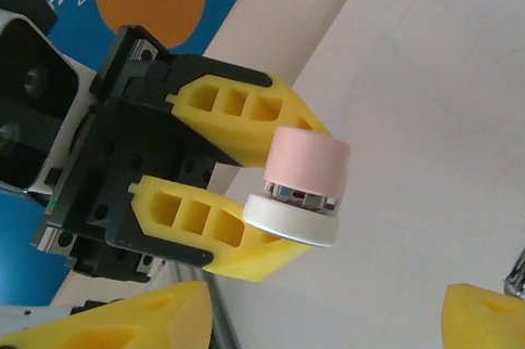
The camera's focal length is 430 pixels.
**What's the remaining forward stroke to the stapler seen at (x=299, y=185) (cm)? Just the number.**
2.3

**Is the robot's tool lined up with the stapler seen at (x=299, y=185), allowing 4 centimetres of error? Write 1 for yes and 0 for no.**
1

